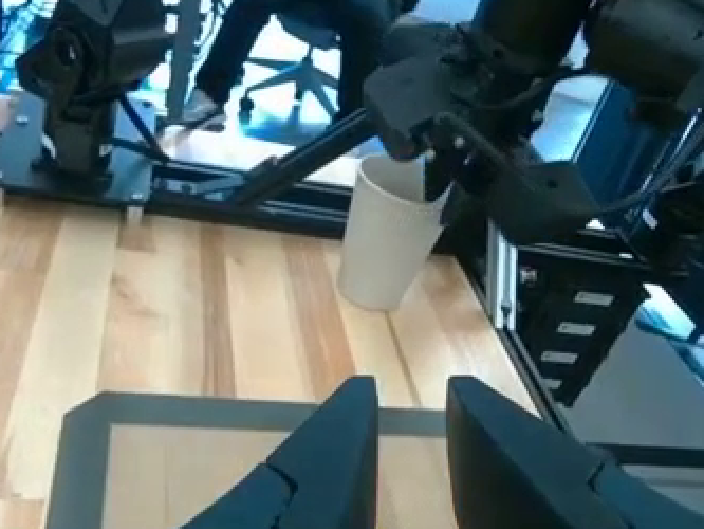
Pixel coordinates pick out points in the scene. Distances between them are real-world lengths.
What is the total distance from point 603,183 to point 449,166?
2.81 metres

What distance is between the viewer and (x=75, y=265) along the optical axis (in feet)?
1.70

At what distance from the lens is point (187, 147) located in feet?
2.31

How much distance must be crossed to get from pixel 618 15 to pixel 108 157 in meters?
0.42

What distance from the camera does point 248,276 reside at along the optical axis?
569 millimetres

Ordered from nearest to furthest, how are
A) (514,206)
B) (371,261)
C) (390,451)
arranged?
(514,206) < (390,451) < (371,261)

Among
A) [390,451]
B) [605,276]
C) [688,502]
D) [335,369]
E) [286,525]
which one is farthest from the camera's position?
[688,502]

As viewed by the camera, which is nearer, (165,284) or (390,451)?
(390,451)

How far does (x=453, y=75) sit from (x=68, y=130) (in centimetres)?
32.2

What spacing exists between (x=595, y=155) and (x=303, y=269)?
279.1 cm

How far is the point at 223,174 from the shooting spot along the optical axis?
2.134ft

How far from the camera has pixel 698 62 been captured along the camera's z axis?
1.104 feet

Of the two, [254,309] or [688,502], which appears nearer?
[254,309]

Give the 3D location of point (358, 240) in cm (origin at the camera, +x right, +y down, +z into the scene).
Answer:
(0.5, -1.9, 55.1)

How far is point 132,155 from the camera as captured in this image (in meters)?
0.62

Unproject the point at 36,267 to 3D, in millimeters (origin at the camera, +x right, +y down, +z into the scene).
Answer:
(-233, 3, 505)

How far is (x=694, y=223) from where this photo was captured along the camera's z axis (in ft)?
2.34

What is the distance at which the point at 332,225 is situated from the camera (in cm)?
64.7

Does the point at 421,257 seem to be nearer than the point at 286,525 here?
No

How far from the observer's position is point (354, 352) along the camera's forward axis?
0.53 meters

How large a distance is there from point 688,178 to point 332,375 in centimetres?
43.9

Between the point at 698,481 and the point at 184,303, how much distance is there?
69.78 inches

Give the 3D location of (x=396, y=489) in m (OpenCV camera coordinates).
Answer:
(0.028, 0.141, 0.424)
